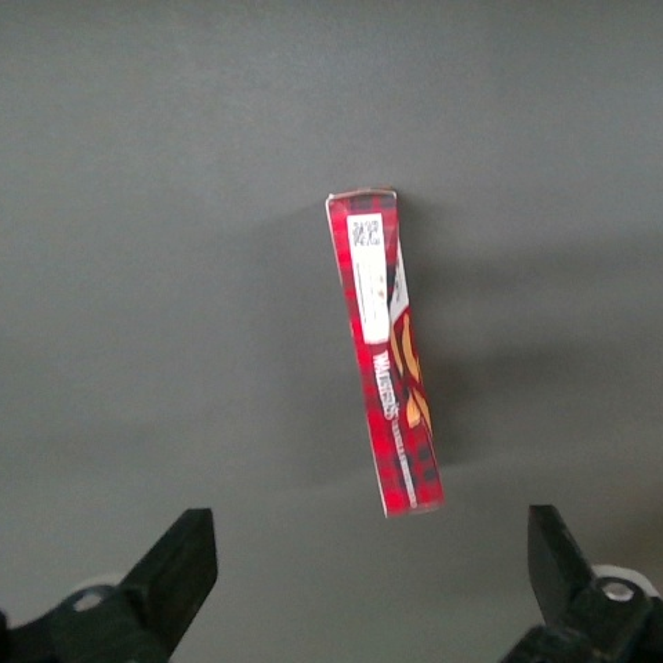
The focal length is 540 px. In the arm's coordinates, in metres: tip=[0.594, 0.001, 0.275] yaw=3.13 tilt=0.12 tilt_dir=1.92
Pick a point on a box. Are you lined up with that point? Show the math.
Box: at (390, 372)
Going straight down, the gripper lands at: (373, 351)
Error right in the image ≈ 0.010 m
Error up in the image ≈ -0.015 m
Image right, in the arm's axes = (cos(yaw), sin(yaw)) = (cos(3.13), sin(3.13)) = (-1.000, 0.012)
Image up, in the arm's axes = (-sin(yaw), cos(yaw)) = (-0.012, -1.000)
Move = error right × image right + error up × image up = 0.010 × (-1.000, 0.012) + (-0.015) × (-0.012, -1.000) = (-0.010, 0.015) m
New position = tip + move = (0.594, 0.001) + (-0.010, 0.015) = (0.584, 0.016) m
Distance to move = √((-0.010)² + 0.015²) = 0.018 m
Lined up (within 0.02 m)? 0.018 < 0.02, so yes
